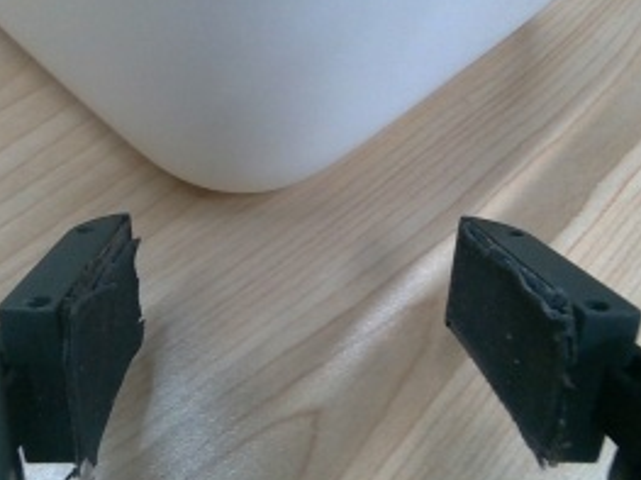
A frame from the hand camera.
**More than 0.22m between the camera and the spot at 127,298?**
nope

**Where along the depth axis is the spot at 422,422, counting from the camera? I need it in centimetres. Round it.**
about 12cm

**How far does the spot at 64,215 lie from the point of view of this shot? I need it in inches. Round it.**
about 5in

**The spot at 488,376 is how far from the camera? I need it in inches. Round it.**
about 4in

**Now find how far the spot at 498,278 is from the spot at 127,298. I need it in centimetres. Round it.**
about 6cm

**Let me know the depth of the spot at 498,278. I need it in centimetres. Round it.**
about 9cm

